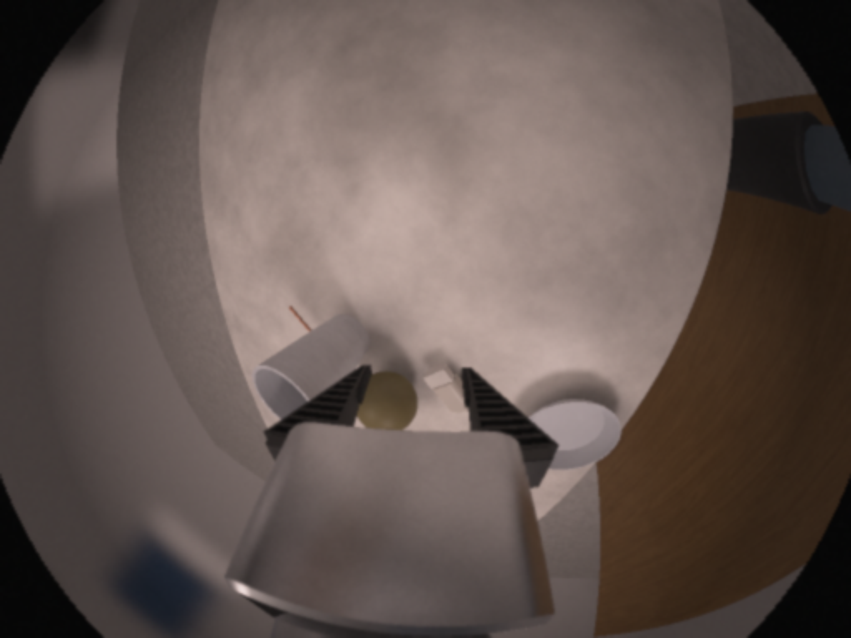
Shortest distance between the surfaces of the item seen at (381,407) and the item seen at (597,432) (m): 0.095 meters
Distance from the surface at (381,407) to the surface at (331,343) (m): 0.068 meters
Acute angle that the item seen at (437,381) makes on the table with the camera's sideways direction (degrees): 53°
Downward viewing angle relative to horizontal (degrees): 56°
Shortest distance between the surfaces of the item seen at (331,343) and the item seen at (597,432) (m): 0.157 meters
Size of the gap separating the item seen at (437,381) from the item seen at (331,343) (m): 0.059 meters
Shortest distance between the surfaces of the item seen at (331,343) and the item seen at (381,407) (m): 0.011 meters
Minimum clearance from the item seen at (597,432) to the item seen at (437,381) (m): 0.049 meters
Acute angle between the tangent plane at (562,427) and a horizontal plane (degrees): 0°
